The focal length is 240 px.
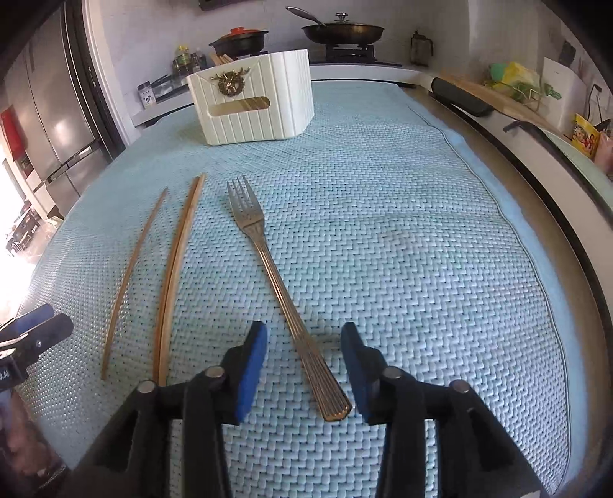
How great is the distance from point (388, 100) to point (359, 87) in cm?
13.0

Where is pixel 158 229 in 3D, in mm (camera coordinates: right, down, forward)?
(-146, -36, 204)

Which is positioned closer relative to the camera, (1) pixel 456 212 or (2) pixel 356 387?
(2) pixel 356 387

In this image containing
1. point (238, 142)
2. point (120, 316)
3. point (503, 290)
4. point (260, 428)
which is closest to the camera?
point (260, 428)

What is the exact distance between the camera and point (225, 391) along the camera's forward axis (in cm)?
6.7

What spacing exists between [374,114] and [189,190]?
31.7 centimetres

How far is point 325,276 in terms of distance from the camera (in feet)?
0.496

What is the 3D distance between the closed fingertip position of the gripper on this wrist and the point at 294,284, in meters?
0.033

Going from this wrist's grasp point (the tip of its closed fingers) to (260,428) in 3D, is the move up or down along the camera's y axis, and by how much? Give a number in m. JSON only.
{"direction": "down", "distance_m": 0.048}

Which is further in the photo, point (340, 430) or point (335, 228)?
point (335, 228)

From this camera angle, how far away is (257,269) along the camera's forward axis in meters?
0.161

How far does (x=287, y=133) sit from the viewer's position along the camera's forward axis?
276 mm

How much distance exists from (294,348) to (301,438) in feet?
0.166

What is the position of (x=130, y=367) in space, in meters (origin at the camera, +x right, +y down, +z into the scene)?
(-0.120, 0.071, 0.120)

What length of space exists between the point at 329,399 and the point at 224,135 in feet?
1.115

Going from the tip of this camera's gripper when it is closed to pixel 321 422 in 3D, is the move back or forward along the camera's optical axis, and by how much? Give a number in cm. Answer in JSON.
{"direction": "back", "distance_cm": 3.0}

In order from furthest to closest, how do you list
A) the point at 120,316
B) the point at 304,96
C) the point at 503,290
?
the point at 304,96
the point at 120,316
the point at 503,290

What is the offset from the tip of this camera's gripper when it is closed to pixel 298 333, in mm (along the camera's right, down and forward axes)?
(-3, 2, 1)

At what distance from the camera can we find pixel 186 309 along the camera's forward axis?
0.482 feet

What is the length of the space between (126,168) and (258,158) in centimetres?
32.6

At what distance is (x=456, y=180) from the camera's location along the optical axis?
0.203m

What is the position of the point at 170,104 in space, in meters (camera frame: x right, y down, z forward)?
(-0.454, -0.552, 0.574)

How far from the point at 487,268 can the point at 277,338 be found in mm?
158

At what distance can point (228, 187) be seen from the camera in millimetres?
223

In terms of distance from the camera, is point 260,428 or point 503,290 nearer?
point 260,428

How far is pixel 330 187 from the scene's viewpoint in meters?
0.207

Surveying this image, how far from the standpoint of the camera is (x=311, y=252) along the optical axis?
0.539 ft
